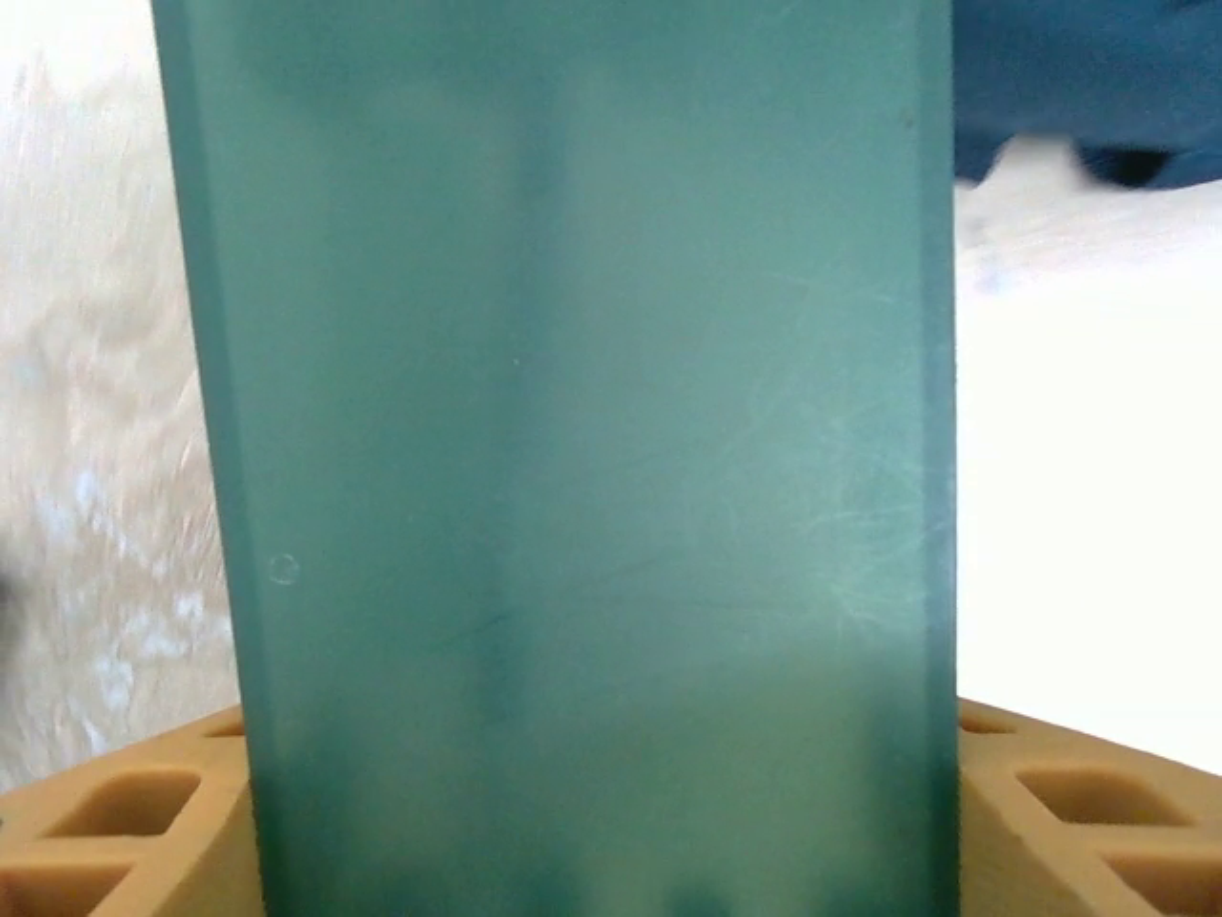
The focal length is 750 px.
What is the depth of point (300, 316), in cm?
6.6
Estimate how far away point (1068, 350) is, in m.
0.163
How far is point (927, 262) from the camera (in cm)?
6.4
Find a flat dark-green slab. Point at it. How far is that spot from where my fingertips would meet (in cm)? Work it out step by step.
Where the fingertips would meet: pixel (609, 725), depth ~ 9.4 cm
Flat dark-green slab: pixel (573, 478), depth ~ 6.5 cm
Forward = object depth - fingertip depth = 6.5 - 9.4 = -2.9 cm
Right of the fingertips ~ -0.3 cm
Down from the fingertips ~ -3.2 cm
Total distance = sqrt(forward**2 + right**2 + down**2) = sqrt((-2.9)**2 + (-0.3)**2 + (-3.2)**2) = 4.3 cm
